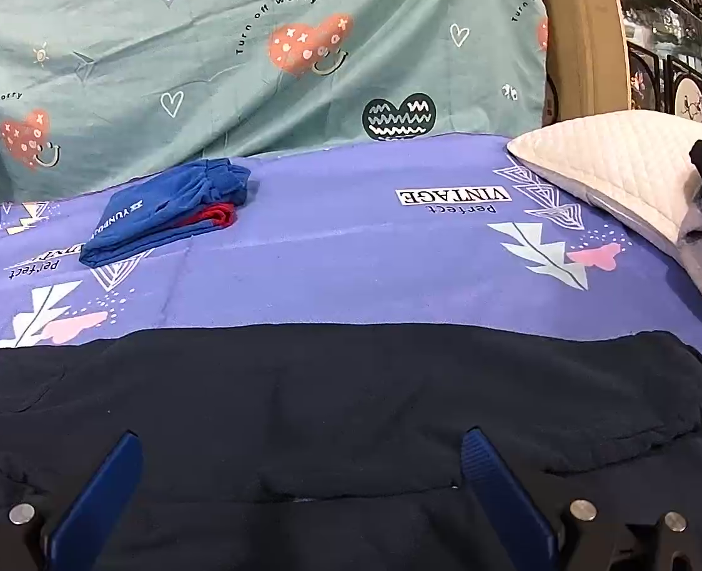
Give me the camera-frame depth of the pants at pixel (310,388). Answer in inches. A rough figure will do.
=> It's roughly 9 inches from the lens.
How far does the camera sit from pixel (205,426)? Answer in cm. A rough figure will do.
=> It's roughly 21 centimeters from the lens.
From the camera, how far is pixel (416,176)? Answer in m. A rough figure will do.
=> I'd say 0.56 meters.
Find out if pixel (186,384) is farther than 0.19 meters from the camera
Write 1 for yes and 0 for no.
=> 1
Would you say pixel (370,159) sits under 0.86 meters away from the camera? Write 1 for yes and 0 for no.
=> 1
